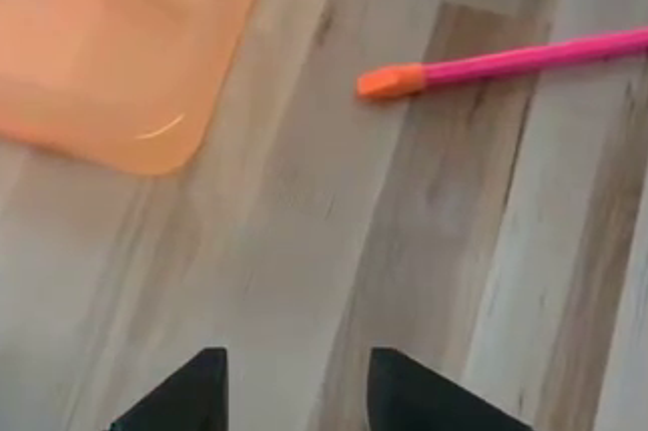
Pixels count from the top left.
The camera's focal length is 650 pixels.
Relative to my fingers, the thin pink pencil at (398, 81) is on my right.
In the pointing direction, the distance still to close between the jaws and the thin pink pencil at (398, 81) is 15.6cm.
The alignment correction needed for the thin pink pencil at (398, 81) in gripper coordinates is 4.5cm right and 3.8cm up.
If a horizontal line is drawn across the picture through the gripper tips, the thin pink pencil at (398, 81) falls above it.
